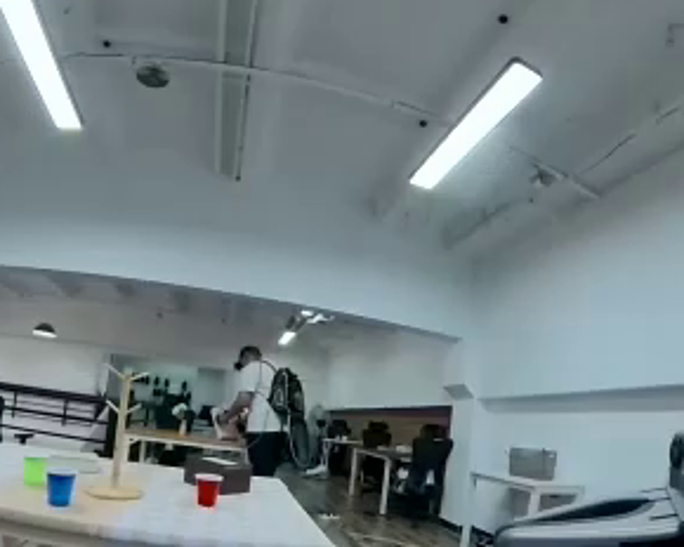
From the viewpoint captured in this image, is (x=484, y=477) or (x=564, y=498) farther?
(x=484, y=477)

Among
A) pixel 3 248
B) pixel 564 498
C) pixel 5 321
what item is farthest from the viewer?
pixel 5 321

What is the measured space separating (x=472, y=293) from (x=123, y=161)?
451.0 centimetres

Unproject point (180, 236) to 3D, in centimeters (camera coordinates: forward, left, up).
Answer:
(371.3, 169.5, 46.0)

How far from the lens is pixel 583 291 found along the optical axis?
126.84 inches

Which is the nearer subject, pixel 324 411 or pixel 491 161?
pixel 491 161

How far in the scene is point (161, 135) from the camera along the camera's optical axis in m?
3.71

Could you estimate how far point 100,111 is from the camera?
3312 mm

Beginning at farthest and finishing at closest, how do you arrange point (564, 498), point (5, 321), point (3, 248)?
point (5, 321) → point (3, 248) → point (564, 498)

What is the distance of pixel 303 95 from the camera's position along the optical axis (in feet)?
10.59

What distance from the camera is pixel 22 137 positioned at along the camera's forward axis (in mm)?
3455

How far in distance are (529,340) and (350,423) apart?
3782mm

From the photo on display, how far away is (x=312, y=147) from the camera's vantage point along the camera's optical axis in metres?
3.83

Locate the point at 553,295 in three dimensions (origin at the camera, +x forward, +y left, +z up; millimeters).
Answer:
(3556, -2160, -123)

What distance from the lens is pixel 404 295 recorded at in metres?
4.35

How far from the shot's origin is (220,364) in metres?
5.44

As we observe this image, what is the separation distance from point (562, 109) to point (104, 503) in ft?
11.94

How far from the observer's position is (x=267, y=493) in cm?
105.4

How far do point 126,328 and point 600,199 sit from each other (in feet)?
20.85

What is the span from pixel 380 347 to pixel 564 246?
370.0 cm

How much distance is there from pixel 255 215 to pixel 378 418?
13.345 ft

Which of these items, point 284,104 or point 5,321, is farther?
point 5,321

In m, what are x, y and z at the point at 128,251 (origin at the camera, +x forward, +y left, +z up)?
(3.476, 2.202, 0.349)
